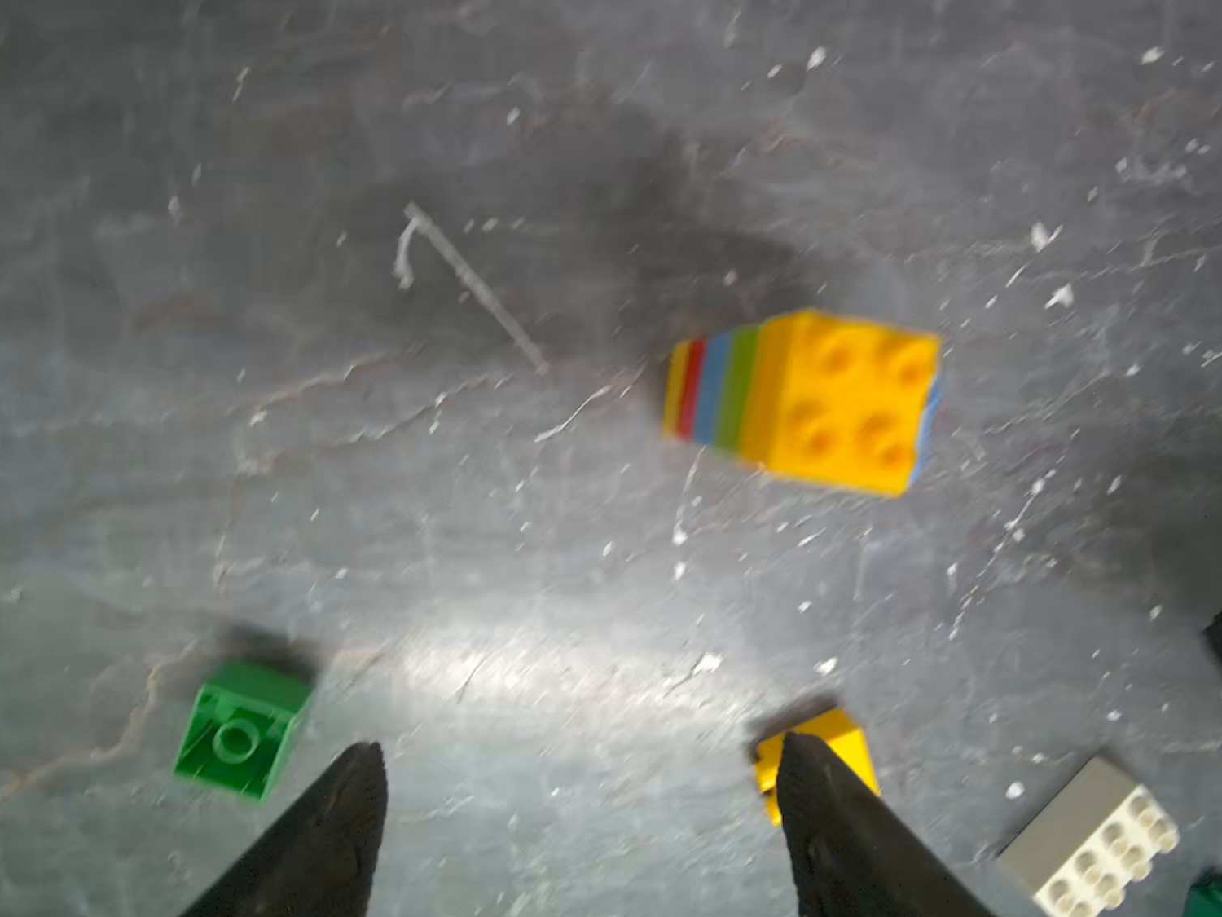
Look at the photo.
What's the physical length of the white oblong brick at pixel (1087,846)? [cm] It's 6.6 cm long.
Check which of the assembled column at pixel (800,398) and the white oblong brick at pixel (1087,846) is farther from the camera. The white oblong brick is more distant.
